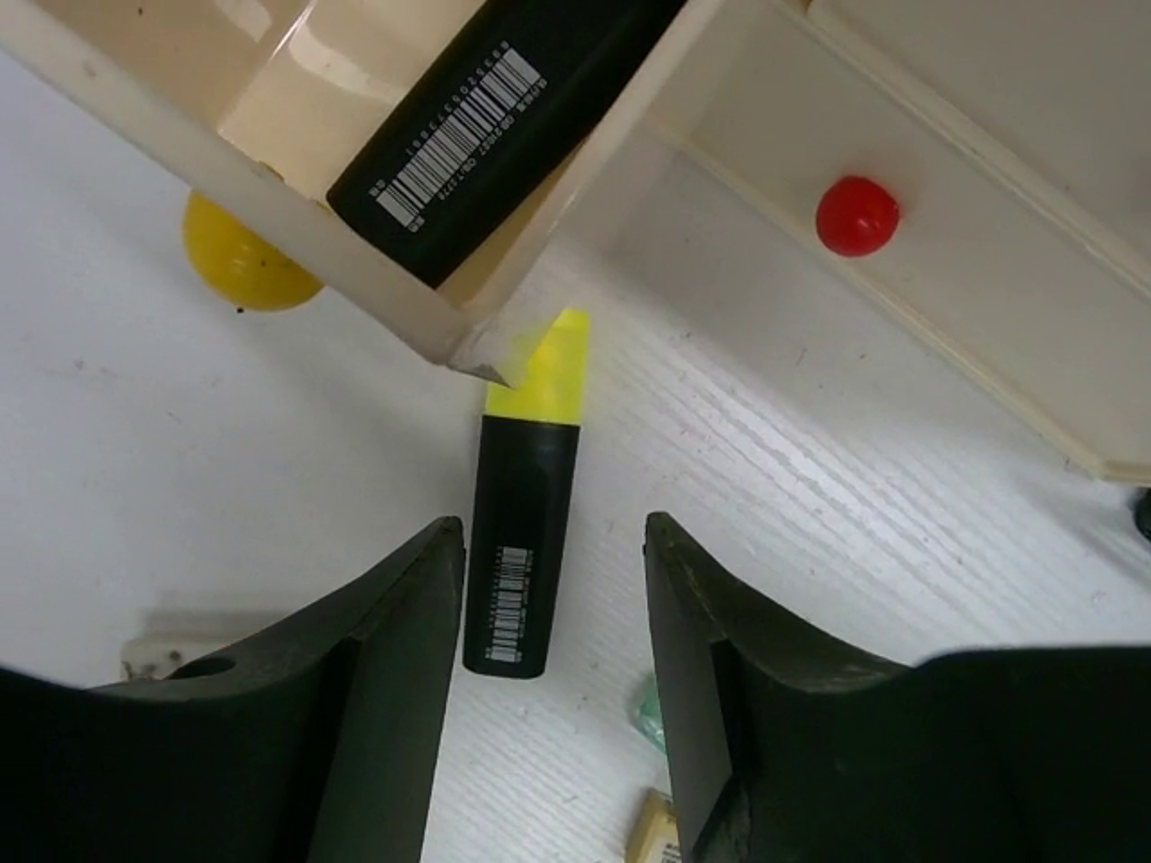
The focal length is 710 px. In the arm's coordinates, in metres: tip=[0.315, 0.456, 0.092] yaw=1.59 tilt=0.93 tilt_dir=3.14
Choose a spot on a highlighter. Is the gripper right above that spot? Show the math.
Highlighter: at (529, 432)
Spot straight below the gripper: (556, 516)
Offset right in the picture ~ -0.008 m
Offset up in the picture ~ 0.023 m
Picture right, in the arm's axes = (cos(yaw), sin(yaw)) = (cos(1.59), sin(1.59)) = (-0.019, 1.000)
Picture up, in the arm's axes = (-sin(yaw), cos(yaw)) = (-1.000, -0.019)
Move = offset right * picture right + offset up * picture up = -0.008 * (-0.019, 1.000) + 0.023 * (-1.000, -0.019) = (-0.023, -0.008) m
Goal = tip + move = (0.315, 0.456) + (-0.023, -0.008) = (0.292, 0.448) m
Distance to move = sqrt((-0.023)**2 + (-0.008)**2) = 0.024 m
Lined up (within 0.02 m)? 0.024 >= 0.02, so no
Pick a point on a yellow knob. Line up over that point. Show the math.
Yellow knob: at (234, 259)
Spot straight below the gripper: (556, 516)
Offset right in the picture ~ -0.039 m
Offset up in the picture ~ 0.039 m
Picture right, in the arm's axes = (cos(yaw), sin(yaw)) = (cos(1.59), sin(1.59)) = (-0.019, 1.000)
Picture up, in the arm's axes = (-sin(yaw), cos(yaw)) = (-1.000, -0.019)
Move = offset right * picture right + offset up * picture up = -0.039 * (-0.019, 1.000) + 0.039 * (-1.000, -0.019) = (-0.038, -0.040) m
Goal = tip + move = (0.315, 0.456) + (-0.038, -0.040) = (0.277, 0.416) m
Distance to move = sqrt((-0.038)**2 + (-0.040)**2) = 0.055 m
Lined up to begin with (within 0.02 m)? 0.055 >= 0.02, so no
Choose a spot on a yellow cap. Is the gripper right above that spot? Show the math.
Yellow cap: at (549, 396)
Spot straight below the gripper: (556, 516)
Offset right in the picture ~ -0.002 m
Offset up in the picture ~ 0.033 m
Picture right, in the arm's axes = (cos(yaw), sin(yaw)) = (cos(1.59), sin(1.59)) = (-0.019, 1.000)
Picture up, in the arm's axes = (-sin(yaw), cos(yaw)) = (-1.000, -0.019)
Move = offset right * picture right + offset up * picture up = -0.002 * (-0.019, 1.000) + 0.033 * (-1.000, -0.019) = (-0.033, -0.003) m
Goal = tip + move = (0.315, 0.456) + (-0.033, -0.003) = (0.282, 0.453) m
Distance to move = sqrt((-0.033)**2 + (-0.003)**2) = 0.033 m
Lined up (within 0.02 m)? 0.033 >= 0.02, so no
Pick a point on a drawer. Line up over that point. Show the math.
Drawer: at (981, 274)
Spot straight below the gripper: (556, 516)
Offset right in the picture ~ 0.099 m
Offset up in the picture ~ 0.057 m
Picture right, in the arm's axes = (cos(yaw), sin(yaw)) = (cos(1.59), sin(1.59)) = (-0.019, 1.000)
Picture up, in the arm's axes = (-sin(yaw), cos(yaw)) = (-1.000, -0.019)
Move = offset right * picture right + offset up * picture up = 0.099 * (-0.019, 1.000) + 0.057 * (-1.000, -0.019) = (-0.059, 0.098) m
Goal = tip + move = (0.315, 0.456) + (-0.059, 0.098) = (0.256, 0.554) m
Distance to move = sqrt((-0.059)**2 + 0.098**2) = 0.114 m
Lined up to begin with (within 0.02 m)? 0.114 >= 0.02, so no
